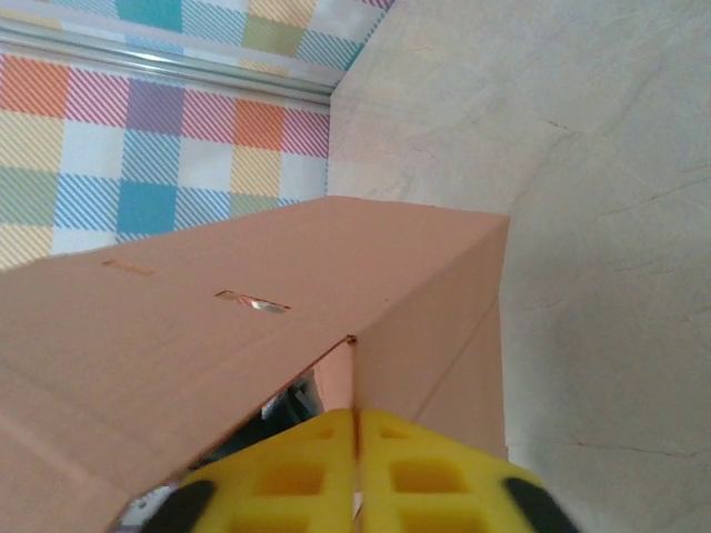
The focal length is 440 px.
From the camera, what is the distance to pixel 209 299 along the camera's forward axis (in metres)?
0.102

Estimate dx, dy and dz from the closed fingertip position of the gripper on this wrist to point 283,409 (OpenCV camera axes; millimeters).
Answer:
(-45, 58, 195)

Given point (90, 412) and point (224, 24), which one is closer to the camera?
point (90, 412)

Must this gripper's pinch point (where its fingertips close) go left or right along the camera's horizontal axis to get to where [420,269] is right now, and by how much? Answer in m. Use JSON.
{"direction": "right", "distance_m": 0.019}

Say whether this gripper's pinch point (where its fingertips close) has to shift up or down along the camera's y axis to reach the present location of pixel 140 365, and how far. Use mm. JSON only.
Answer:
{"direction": "up", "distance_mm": 18}

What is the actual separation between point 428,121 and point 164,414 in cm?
41.9

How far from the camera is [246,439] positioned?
0.262 meters

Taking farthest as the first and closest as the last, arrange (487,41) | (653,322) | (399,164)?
(399,164) > (487,41) > (653,322)

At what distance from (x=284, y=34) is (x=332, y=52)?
81 mm

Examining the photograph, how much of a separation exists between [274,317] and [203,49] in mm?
754

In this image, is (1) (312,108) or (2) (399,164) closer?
(2) (399,164)

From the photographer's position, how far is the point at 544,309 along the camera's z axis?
27.3 cm

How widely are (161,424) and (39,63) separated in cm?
84.7

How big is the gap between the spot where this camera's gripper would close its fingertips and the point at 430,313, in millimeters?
44

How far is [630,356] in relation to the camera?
0.218m

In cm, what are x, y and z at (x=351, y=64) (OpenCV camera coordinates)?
(0.2, -34.1, 73.0)

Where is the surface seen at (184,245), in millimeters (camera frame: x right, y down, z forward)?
(-56, -7, 146)

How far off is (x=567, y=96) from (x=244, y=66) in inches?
24.84

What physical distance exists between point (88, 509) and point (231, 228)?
0.420ft

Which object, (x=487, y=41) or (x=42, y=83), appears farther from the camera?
(x=42, y=83)

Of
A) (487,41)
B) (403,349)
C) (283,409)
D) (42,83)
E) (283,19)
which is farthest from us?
(42,83)

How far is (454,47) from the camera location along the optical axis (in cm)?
39.4

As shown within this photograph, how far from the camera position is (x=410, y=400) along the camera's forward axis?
0.121m

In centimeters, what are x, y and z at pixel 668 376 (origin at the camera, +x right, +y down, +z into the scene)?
(14.7, 5.0, 19.9)

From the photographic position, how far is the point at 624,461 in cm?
21.7

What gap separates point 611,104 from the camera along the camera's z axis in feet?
0.776

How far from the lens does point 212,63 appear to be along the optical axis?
2.440ft
